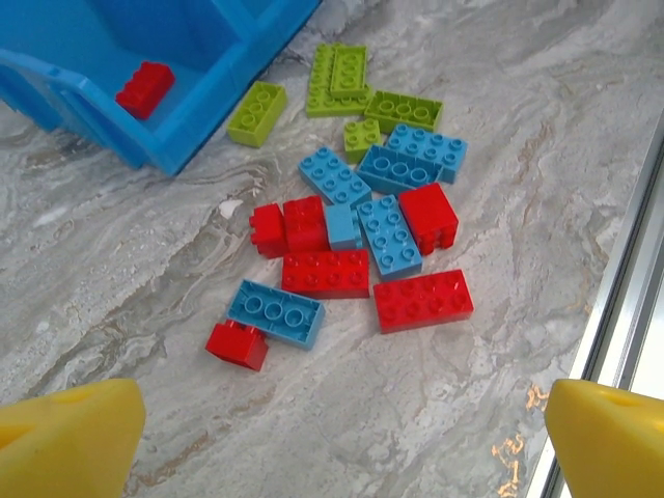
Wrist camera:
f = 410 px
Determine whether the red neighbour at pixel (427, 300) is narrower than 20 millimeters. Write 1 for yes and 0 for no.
0
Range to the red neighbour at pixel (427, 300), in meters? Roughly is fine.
0.28 meters
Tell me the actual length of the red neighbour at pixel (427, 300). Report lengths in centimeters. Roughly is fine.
6 centimeters
